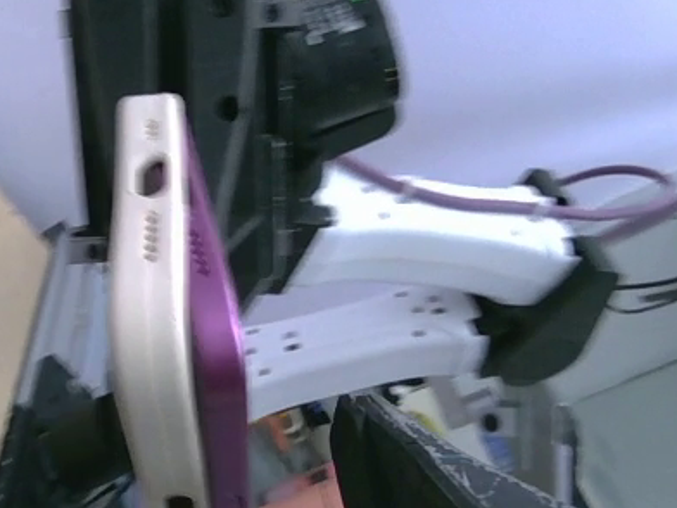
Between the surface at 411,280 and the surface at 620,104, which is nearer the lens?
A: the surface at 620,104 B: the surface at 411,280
B
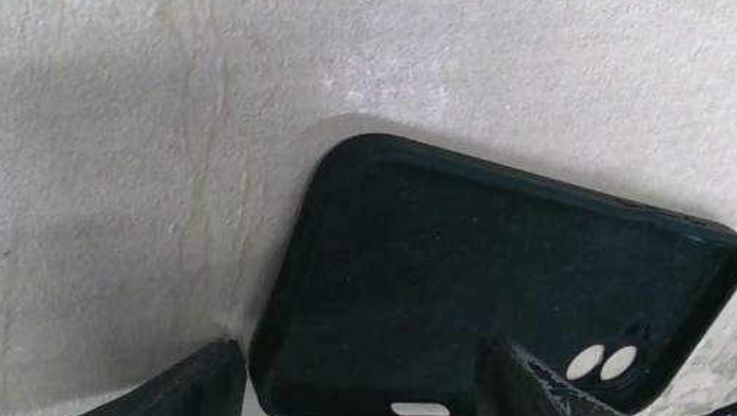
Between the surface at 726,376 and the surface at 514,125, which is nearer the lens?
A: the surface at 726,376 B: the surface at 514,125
B
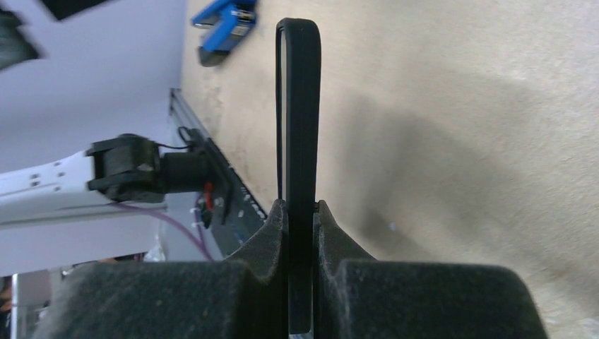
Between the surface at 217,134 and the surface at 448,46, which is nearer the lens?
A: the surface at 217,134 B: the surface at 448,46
B
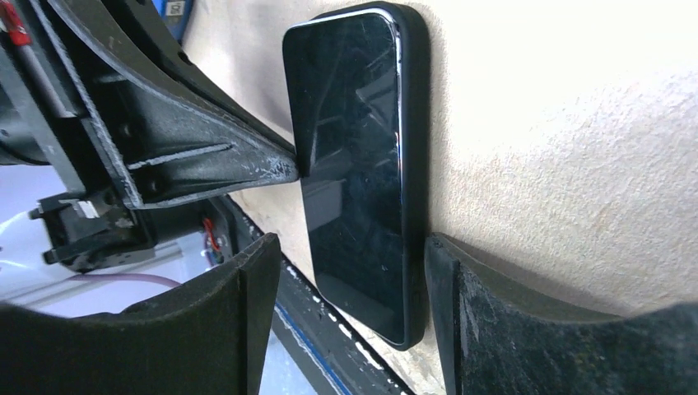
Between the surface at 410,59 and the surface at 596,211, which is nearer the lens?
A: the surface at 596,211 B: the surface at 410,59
A
